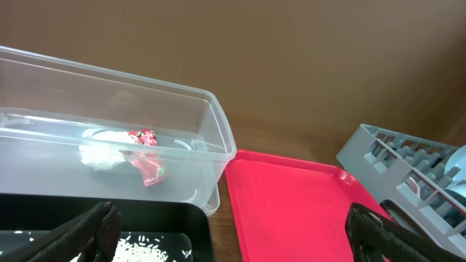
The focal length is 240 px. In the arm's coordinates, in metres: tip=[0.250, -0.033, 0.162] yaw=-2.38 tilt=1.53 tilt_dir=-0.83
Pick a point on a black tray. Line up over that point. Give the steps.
Black tray: pixel (173, 222)
Spot straight below the gripper: below the image
Gap right in the image: about -0.018 m
Gap up in the image: about 0.118 m
Image right, in the arm's axes = (cos(yaw), sin(yaw)) = (cos(-2.38), sin(-2.38)) = (-0.724, -0.690)
Image up, in the arm's axes = (-sin(yaw), cos(yaw)) = (0.690, -0.724)
Move = gap right * image right + gap up * image up = -0.018 * (-0.724, -0.690) + 0.118 * (0.690, -0.724) = (0.094, -0.073) m
Goal = tip + move = (0.250, -0.033) + (0.094, -0.073) = (0.344, -0.106) m
Distance to move = sqrt(0.094^2 + (-0.073)^2) = 0.119 m
Lined up to begin with (within 0.02 m)? 0.119 >= 0.02, so no
